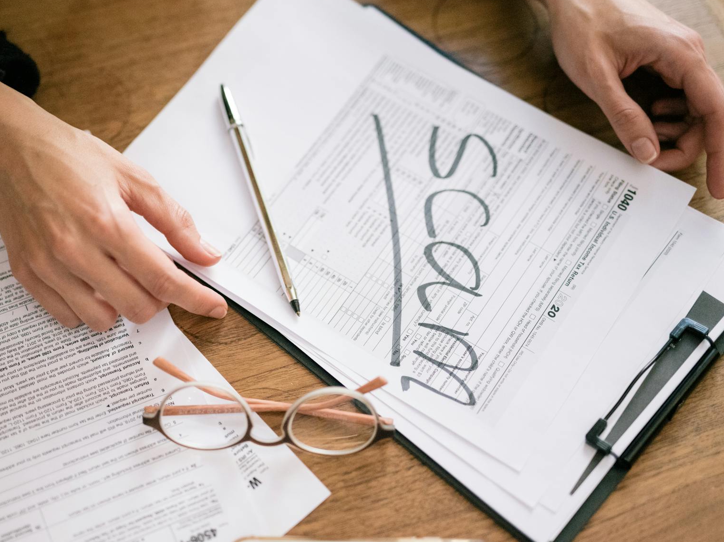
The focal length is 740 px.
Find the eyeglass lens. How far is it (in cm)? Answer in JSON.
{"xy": [202, 423], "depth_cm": 38.6}
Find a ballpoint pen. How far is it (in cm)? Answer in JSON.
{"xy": [258, 195], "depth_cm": 43.2}
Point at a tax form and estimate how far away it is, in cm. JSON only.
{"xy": [414, 215], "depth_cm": 43.2}
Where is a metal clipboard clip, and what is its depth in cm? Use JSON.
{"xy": [666, 346], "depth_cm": 39.2}
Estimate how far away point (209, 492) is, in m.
0.370
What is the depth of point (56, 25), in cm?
48.1
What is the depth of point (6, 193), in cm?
40.8
